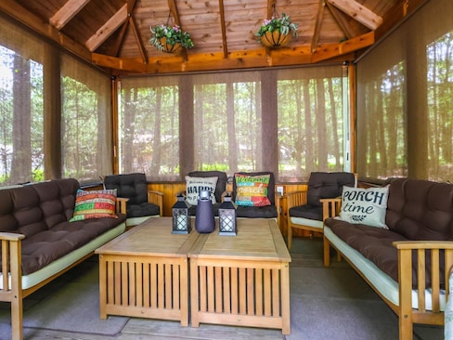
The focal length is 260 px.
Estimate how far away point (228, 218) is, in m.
2.061
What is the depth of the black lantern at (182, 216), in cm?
214.8
